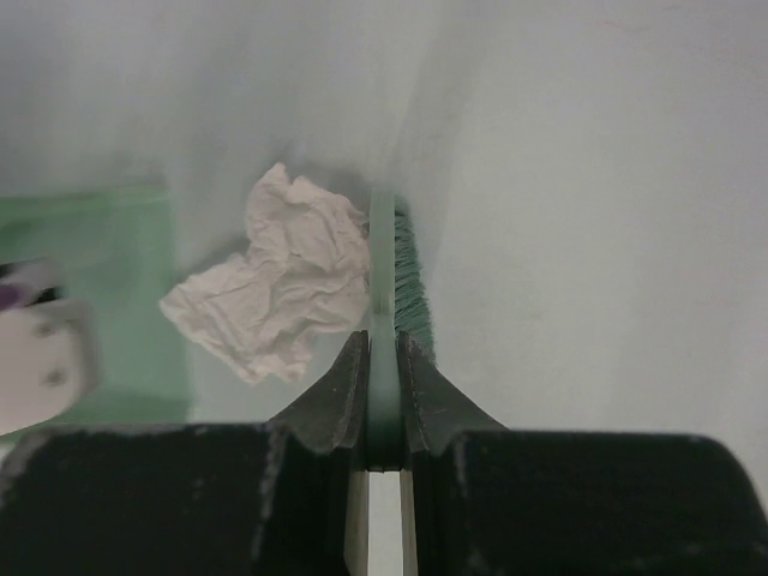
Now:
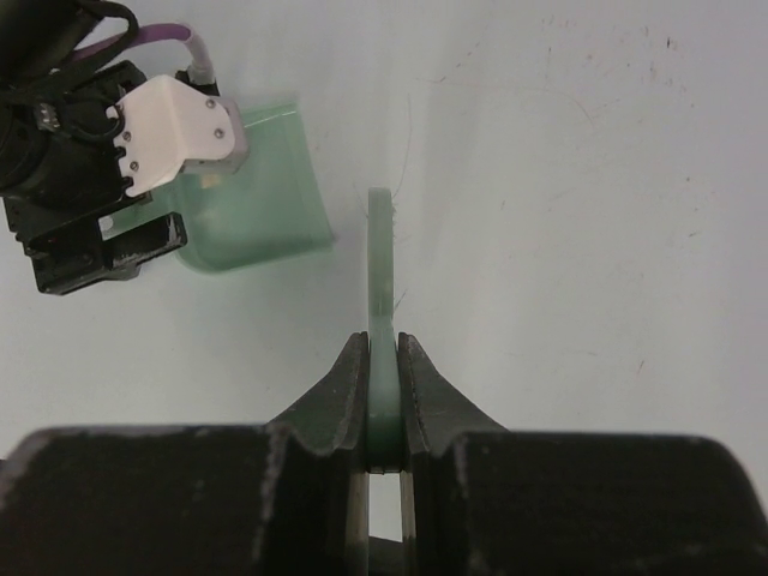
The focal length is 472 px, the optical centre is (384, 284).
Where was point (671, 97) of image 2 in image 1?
out of view
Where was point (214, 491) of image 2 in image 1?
on the gripper
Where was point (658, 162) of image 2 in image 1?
out of view
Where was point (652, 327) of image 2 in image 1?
out of view
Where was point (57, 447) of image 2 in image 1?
on the gripper
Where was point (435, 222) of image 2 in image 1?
[607, 246]
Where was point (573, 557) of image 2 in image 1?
on the gripper
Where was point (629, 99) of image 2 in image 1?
out of view
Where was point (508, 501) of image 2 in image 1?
on the gripper
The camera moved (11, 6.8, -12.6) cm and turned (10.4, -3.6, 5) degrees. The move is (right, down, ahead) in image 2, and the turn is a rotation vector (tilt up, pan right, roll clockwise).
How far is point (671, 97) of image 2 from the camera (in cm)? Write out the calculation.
Same point in image 1: out of view, so can't triangulate
Depth ≈ 40.5 cm
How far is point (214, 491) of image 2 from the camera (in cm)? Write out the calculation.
Same point in image 1: it moves with the camera, so can't triangulate
Depth ≈ 3.3 cm
